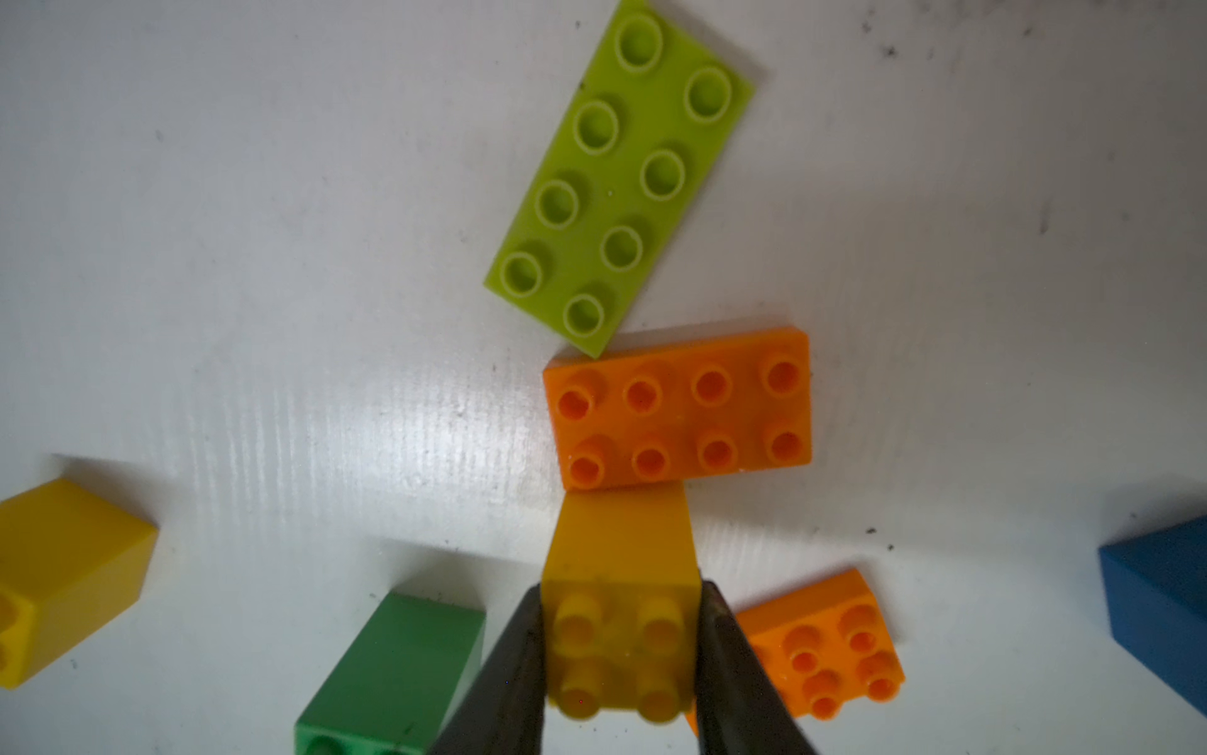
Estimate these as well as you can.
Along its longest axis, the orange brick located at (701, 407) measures 0.063 metres.
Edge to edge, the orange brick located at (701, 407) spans 0.032 metres.
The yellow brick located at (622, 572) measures 0.032 metres across.
